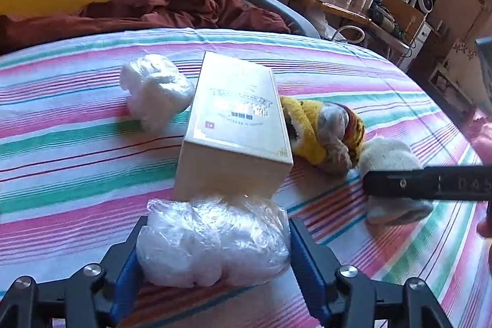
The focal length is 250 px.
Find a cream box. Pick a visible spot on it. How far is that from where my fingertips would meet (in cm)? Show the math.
Where the fingertips would meet: at (219, 219), depth ≈ 13.1 cm
Cream box: at (235, 129), depth ≈ 12.0 cm
Forward = object depth − fingertip depth = 12.0 − 13.1 = -1.1 cm
Right of the fingertips ≈ 0.8 cm
Down from the fingertips ≈ -4.6 cm
Total distance = √(forward² + right² + down²) = √((-1.1)² + 0.8² + (-4.6)²) = 4.8 cm
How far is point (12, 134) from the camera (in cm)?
13.7
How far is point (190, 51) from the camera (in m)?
0.27
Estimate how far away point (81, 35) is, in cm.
25.3
